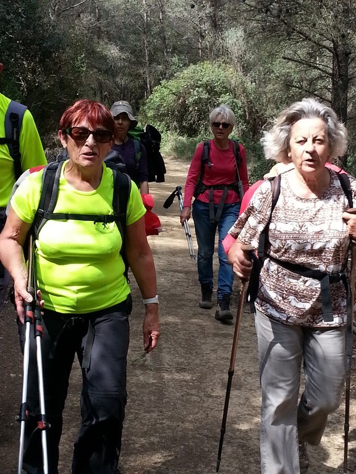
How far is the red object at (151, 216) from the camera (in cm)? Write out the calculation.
Edges: (149, 194), (154, 235)
Physical size ≈ 30.7 cm
Size in the image = √((154 − 149)² + (235 − 194)²) = 41 px
Focal length ≈ 670 px
Depth = focal length × physical size ÷ size in the image = 670 × 30.7 ÷ 41 = 501.7 cm
